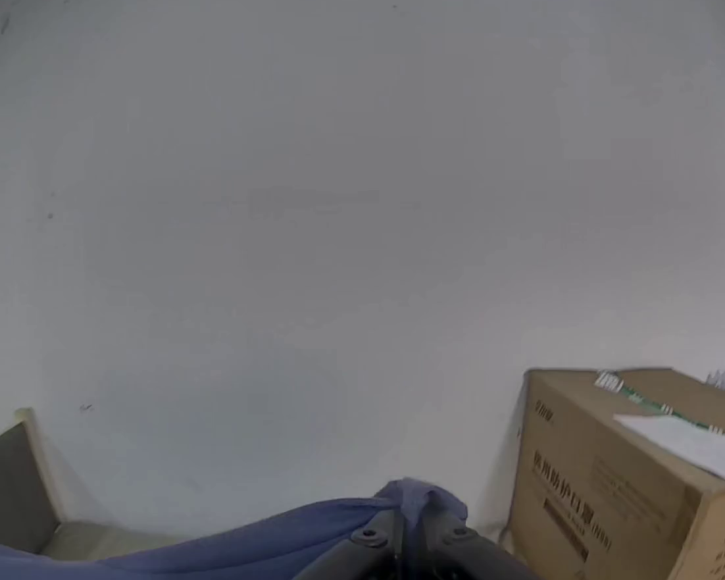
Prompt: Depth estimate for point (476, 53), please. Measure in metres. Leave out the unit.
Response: 0.851

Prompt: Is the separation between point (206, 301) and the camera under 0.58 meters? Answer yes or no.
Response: no

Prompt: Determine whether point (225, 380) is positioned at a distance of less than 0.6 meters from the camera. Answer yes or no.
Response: no

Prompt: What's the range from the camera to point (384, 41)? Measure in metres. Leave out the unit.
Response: 0.841

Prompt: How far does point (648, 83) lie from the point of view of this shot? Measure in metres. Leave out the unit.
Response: 0.858

